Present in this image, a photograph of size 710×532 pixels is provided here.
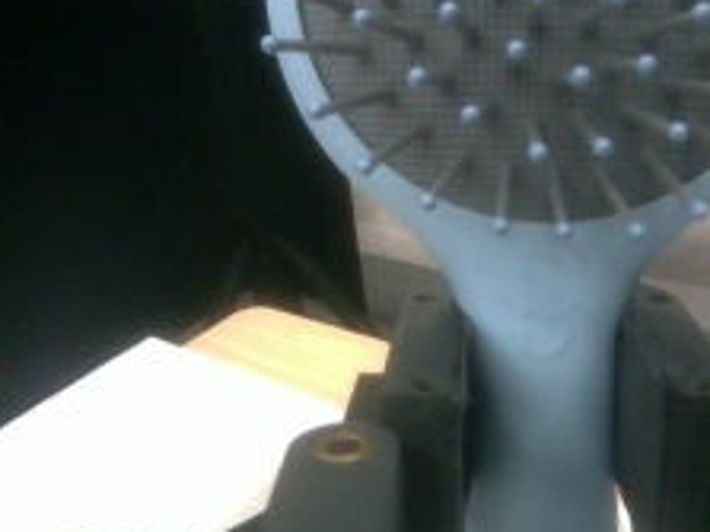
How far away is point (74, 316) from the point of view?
4.062ft

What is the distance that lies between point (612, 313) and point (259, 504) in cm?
34.9

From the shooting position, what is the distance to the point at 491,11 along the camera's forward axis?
78mm

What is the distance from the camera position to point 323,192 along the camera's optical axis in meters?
1.712

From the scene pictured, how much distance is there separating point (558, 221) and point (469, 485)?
0.038 metres

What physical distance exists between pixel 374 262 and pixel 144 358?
157.1cm

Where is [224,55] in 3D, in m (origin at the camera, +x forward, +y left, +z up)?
(1.431, 0.247, 0.411)

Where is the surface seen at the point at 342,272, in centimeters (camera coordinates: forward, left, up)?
(179.4, 2.5, -1.8)

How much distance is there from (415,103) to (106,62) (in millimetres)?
1255

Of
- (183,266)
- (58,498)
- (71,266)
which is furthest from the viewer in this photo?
(183,266)

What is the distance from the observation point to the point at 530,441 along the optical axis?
0.286 ft

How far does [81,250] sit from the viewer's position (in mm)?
1235

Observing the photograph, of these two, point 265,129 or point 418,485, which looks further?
point 265,129

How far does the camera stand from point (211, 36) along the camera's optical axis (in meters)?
1.399

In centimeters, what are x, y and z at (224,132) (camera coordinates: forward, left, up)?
(146.1, 25.3, 26.7)

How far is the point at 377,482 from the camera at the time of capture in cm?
6.6

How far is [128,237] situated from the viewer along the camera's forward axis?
131.2 cm

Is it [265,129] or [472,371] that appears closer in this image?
[472,371]

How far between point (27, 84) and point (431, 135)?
1.178 metres

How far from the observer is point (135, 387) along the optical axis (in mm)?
527

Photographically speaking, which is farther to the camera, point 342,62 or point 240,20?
point 240,20

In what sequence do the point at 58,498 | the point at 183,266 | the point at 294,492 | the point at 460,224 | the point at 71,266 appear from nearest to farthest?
the point at 294,492 < the point at 460,224 < the point at 58,498 < the point at 71,266 < the point at 183,266
